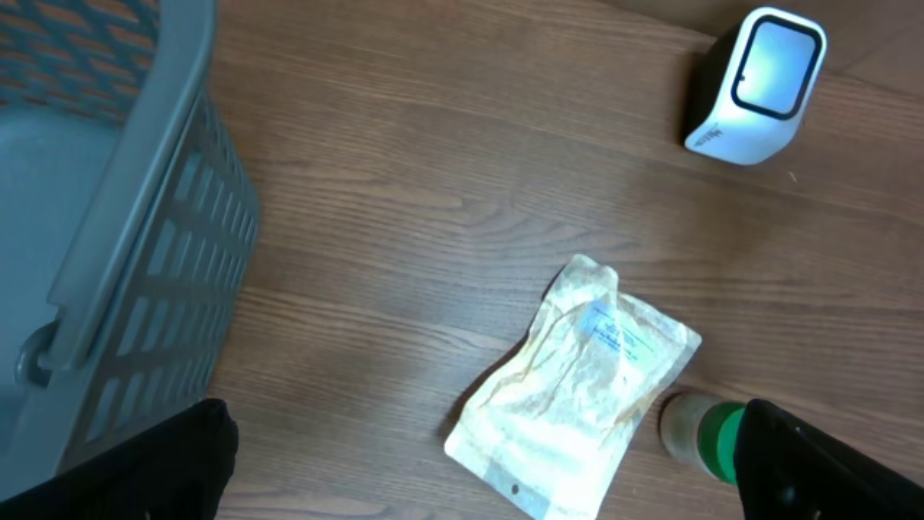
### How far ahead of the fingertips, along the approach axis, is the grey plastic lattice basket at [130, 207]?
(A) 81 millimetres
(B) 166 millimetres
(A) 81 millimetres

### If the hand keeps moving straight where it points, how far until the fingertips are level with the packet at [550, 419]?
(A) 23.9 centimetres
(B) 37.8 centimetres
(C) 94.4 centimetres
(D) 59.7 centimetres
(A) 23.9 centimetres

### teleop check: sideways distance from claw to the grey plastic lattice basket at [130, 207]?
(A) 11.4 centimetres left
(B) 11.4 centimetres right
(A) 11.4 centimetres left

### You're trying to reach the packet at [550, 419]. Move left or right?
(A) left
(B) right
(B) right

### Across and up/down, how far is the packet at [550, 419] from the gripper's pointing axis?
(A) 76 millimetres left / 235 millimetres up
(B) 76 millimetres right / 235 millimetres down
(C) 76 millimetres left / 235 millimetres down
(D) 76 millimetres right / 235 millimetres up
(B) 76 millimetres right / 235 millimetres down

